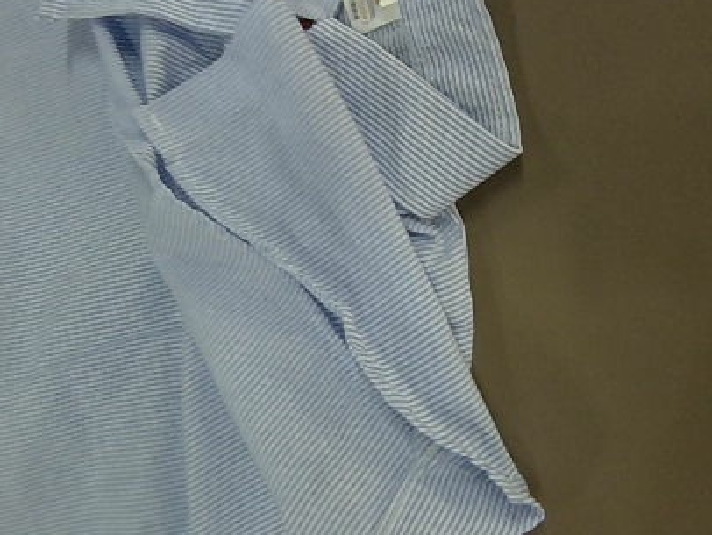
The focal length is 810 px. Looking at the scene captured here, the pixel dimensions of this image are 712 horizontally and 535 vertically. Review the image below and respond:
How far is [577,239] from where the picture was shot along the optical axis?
312 mm

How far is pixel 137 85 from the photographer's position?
1.313 ft

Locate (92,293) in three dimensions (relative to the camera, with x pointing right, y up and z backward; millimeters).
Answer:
(-134, -13, -411)

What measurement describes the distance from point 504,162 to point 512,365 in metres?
0.081

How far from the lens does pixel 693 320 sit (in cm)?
29.6

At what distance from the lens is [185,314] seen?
1.251 feet

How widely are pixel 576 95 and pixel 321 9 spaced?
0.390 feet

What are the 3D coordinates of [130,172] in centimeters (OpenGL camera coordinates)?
(-11.3, 4.7, -40.3)

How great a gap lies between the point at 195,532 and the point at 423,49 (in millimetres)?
241

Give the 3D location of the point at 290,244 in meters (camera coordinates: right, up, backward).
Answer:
(-0.029, 0.010, -0.360)

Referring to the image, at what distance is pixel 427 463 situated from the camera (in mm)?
329

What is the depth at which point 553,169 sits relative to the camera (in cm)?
31.4

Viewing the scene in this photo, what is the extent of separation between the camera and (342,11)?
350mm

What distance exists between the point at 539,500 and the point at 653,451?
0.159ft

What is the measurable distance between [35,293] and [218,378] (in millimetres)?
127

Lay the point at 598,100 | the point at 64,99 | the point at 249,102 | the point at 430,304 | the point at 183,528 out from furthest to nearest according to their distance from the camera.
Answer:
the point at 64,99, the point at 183,528, the point at 249,102, the point at 430,304, the point at 598,100

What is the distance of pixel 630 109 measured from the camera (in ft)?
0.985

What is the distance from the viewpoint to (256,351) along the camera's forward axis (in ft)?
1.192

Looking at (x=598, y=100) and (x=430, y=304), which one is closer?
(x=598, y=100)

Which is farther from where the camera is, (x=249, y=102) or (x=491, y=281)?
(x=249, y=102)

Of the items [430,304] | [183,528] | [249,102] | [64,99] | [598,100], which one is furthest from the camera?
[64,99]

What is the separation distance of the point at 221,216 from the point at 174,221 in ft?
0.086
